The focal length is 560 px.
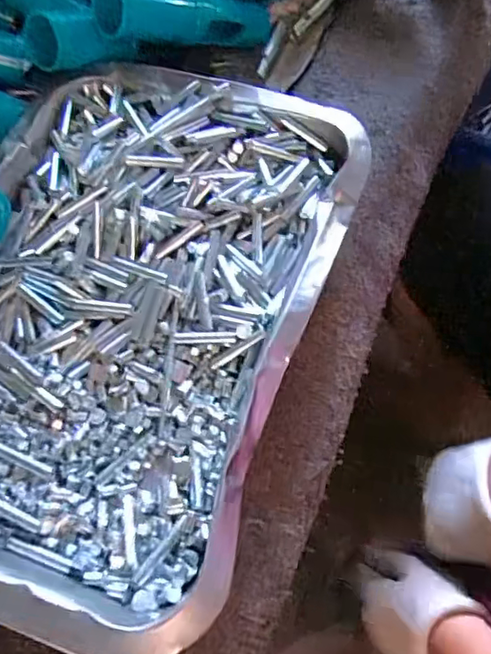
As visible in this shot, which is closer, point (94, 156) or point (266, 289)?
point (266, 289)

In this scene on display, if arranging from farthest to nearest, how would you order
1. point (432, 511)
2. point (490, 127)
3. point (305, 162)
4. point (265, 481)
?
point (490, 127)
point (432, 511)
point (305, 162)
point (265, 481)

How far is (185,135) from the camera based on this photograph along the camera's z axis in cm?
28.1

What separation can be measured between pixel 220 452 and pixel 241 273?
8.1 centimetres

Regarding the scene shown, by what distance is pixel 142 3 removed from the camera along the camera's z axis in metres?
0.325

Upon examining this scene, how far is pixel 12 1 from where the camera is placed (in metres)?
0.332

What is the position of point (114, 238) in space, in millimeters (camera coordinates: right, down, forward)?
(-61, -42, 264)

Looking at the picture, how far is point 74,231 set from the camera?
0.266 m

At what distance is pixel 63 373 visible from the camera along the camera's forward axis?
247mm

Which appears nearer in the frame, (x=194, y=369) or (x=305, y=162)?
(x=194, y=369)

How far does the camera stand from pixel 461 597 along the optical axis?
371mm

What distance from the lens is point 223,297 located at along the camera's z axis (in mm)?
254

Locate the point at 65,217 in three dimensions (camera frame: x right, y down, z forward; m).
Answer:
(-0.086, -0.053, 0.272)

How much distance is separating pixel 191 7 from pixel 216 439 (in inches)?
10.15

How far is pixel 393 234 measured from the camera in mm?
304

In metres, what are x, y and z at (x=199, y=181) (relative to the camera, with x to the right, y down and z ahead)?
(-0.023, -0.073, 0.276)

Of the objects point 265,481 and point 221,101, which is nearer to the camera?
point 265,481

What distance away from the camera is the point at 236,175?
27.6 centimetres

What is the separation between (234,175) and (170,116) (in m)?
0.047

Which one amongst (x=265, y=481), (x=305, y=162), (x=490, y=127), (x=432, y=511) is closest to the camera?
(x=265, y=481)

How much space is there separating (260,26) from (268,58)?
0.022 m

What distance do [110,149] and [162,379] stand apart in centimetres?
12.5

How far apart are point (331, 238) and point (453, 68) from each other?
181mm
